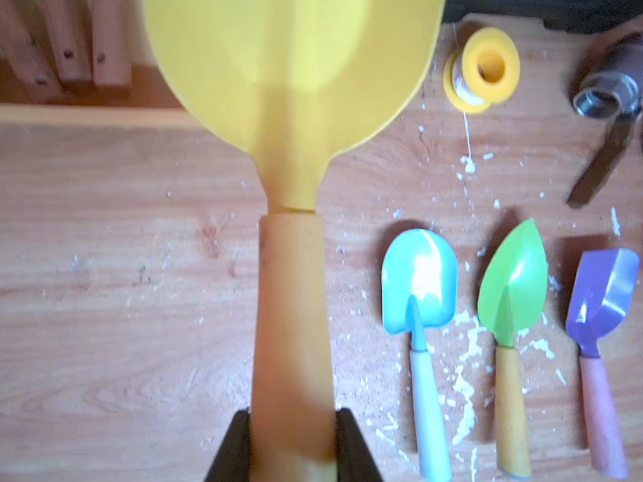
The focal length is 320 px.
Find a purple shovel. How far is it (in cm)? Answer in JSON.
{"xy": [607, 269], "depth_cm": 29.6}
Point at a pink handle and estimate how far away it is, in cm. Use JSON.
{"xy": [604, 433], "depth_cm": 30.3}
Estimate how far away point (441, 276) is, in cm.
28.1
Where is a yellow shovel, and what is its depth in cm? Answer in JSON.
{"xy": [293, 59], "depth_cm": 11.3}
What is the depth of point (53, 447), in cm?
24.6
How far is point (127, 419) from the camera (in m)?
0.254
